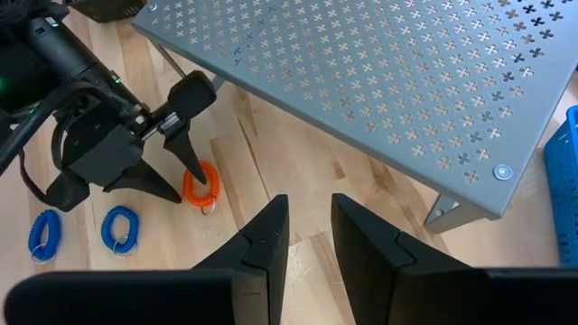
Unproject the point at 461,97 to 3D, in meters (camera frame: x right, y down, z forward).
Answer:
(0.115, -0.042, 0.193)

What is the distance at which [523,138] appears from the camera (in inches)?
7.03

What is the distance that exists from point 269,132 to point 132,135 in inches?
6.43

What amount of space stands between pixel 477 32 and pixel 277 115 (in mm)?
220

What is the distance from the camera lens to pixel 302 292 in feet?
0.980

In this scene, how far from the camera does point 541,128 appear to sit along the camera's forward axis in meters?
0.178

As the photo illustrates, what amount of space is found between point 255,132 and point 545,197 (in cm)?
31.5

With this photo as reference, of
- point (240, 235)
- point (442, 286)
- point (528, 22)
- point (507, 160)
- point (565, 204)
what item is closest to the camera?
point (442, 286)

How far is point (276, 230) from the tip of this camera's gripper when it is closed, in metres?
0.036

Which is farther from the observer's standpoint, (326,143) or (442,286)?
(326,143)

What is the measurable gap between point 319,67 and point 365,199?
16.1 cm

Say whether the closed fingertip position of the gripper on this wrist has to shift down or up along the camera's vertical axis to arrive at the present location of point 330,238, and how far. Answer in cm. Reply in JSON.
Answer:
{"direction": "down", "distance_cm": 6.4}

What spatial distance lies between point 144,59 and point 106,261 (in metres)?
0.281

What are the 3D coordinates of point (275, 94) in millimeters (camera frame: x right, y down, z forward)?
(-9, -48, 215)

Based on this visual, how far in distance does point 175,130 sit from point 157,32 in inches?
3.45

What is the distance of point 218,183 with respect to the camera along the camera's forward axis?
0.344 meters

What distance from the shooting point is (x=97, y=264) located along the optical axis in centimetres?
34.0

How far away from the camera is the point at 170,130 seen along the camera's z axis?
0.280 meters

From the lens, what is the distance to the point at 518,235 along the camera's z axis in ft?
0.924

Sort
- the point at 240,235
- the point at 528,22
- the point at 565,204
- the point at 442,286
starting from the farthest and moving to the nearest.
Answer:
the point at 565,204
the point at 528,22
the point at 240,235
the point at 442,286

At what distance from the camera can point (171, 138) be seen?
283 millimetres

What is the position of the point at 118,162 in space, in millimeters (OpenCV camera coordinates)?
(-140, 1, 242)

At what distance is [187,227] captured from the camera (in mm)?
339

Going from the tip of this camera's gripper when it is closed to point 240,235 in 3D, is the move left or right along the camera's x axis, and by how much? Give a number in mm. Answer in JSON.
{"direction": "left", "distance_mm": 22}

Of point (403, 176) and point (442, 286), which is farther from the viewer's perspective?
point (403, 176)

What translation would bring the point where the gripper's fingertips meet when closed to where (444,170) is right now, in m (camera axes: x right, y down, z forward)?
(0.087, -0.012, 0.073)

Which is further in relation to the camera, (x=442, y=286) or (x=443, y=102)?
(x=443, y=102)
